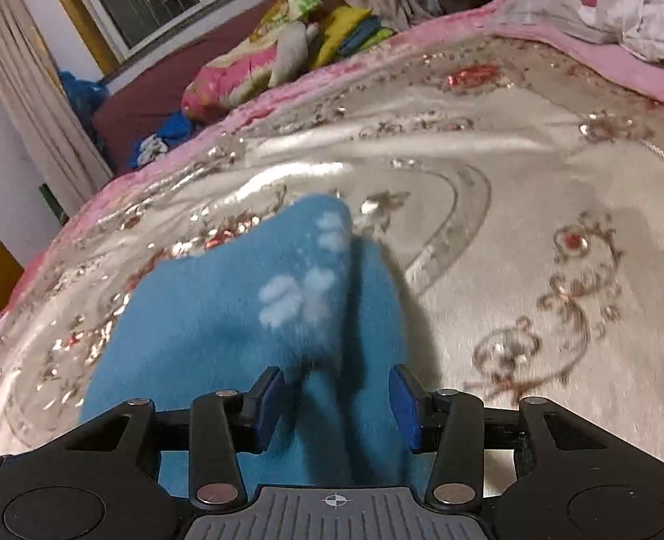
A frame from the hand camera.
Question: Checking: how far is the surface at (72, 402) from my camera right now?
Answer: 368 mm

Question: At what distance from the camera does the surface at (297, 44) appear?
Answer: 1451 mm

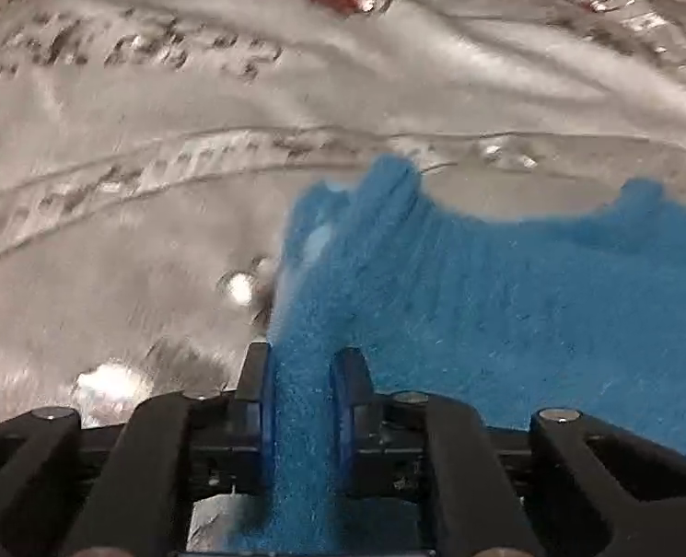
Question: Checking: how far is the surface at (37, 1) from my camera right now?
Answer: 347 mm

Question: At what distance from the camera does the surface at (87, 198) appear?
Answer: 250 mm

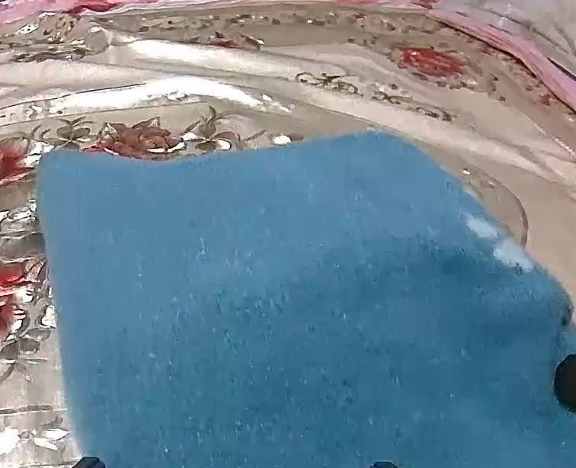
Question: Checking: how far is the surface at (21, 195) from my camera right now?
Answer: 378 mm

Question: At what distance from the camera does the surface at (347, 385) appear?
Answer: 179 mm

